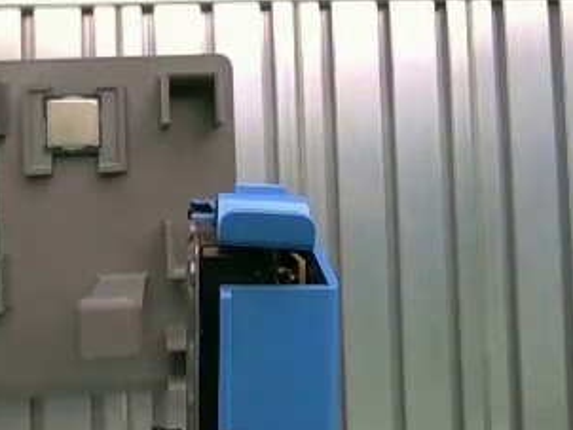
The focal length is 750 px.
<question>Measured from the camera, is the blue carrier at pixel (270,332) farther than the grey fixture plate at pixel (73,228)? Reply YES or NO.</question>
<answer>NO.</answer>
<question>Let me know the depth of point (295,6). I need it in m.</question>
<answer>0.499 m.</answer>
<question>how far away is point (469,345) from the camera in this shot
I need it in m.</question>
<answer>0.526 m.</answer>
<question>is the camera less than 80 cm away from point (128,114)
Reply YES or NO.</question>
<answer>YES.</answer>
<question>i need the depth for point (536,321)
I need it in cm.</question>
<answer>53.2 cm.</answer>
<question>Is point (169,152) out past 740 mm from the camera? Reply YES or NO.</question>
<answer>NO.</answer>
